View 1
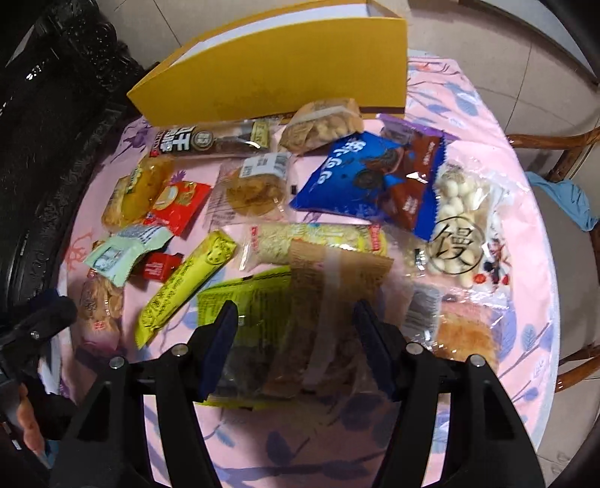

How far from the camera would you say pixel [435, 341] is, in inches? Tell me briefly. Approximately 3.8 inches.
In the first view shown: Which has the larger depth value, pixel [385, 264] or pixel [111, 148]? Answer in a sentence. The more distant is pixel [111, 148].
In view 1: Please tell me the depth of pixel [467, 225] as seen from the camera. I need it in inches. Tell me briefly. 4.8 inches.
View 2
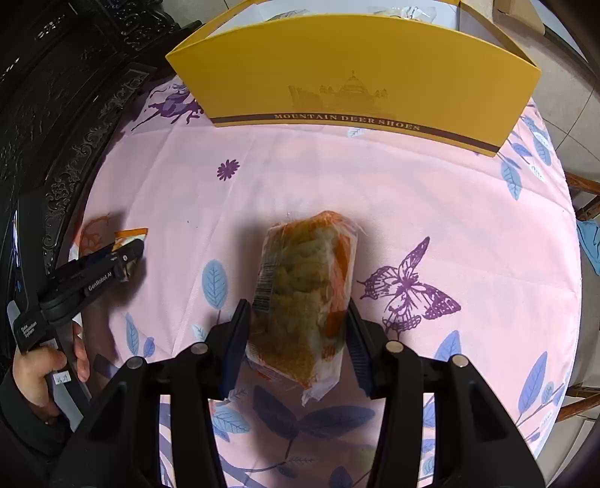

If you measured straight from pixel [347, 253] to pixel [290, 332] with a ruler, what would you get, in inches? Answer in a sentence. It comes to 1.8 inches.
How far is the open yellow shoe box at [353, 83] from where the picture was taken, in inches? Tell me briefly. 5.8 inches or so.
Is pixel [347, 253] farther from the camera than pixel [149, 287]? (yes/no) no
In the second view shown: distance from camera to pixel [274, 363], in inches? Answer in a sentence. The camera is 3.8 inches from pixel [274, 363].
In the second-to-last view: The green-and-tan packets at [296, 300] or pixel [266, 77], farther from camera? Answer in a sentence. Pixel [266, 77] sits farther back.
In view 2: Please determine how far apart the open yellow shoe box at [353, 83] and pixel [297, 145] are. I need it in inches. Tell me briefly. Roughly 3.3 inches.
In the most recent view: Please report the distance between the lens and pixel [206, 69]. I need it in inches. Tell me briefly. About 6.2 inches from the camera.
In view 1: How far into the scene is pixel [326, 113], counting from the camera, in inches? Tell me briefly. 7.0 inches or so.
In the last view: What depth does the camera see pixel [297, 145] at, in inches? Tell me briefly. Maybe 8.2 inches.
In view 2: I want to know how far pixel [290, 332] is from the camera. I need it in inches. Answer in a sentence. It's roughly 3.8 inches from the lens.
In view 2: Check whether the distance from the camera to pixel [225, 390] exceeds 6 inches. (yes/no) no
